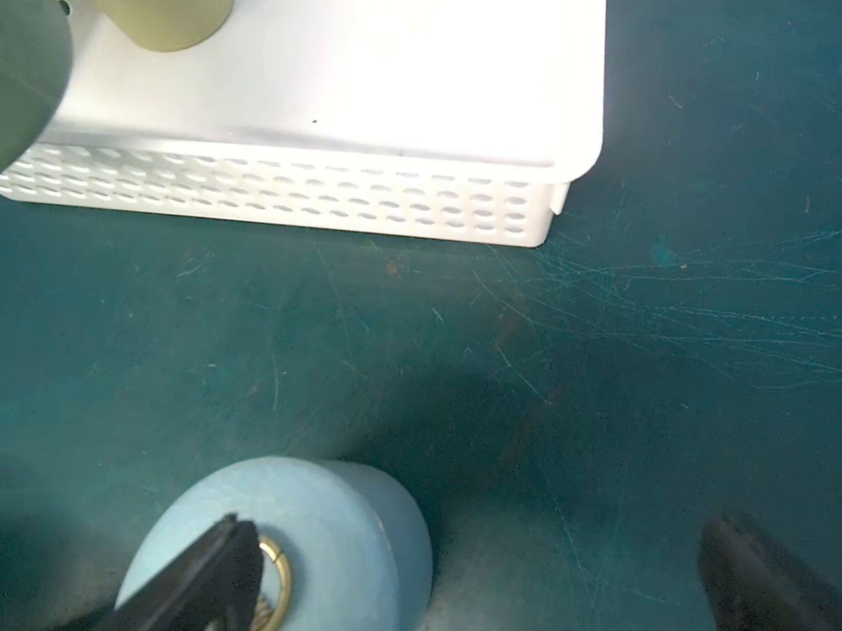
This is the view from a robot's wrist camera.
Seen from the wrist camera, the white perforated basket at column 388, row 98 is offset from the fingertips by 5.4 cm to the left.
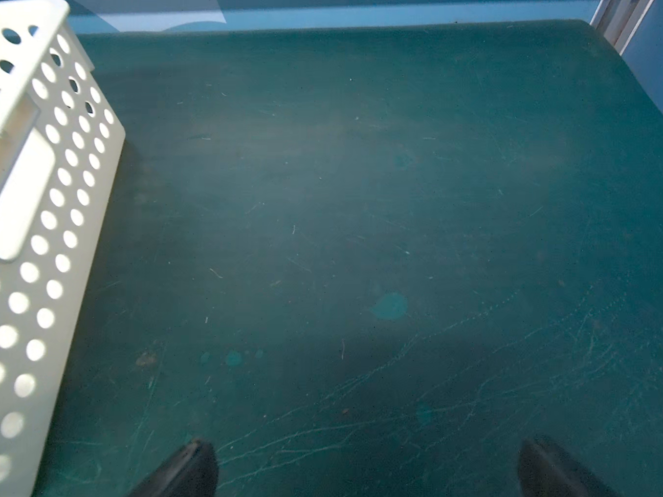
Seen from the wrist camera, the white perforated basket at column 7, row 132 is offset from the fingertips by 15.8 cm to the left.
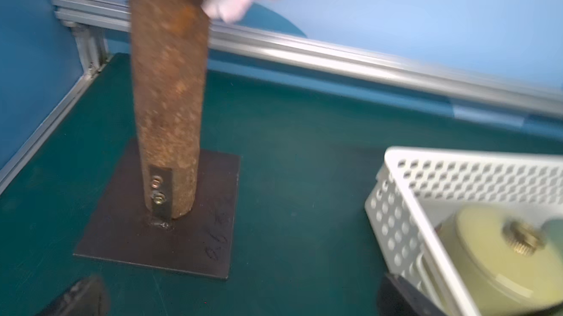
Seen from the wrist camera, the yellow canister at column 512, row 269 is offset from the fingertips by 19.3 cm to the right.
